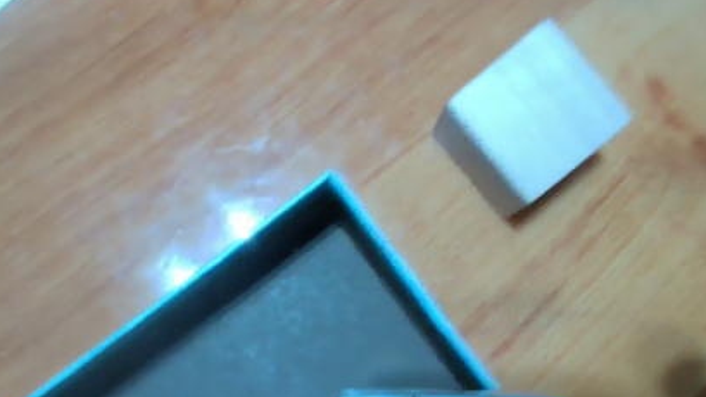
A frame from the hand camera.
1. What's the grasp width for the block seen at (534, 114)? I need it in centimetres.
6.2
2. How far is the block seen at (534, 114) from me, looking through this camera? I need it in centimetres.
29.3
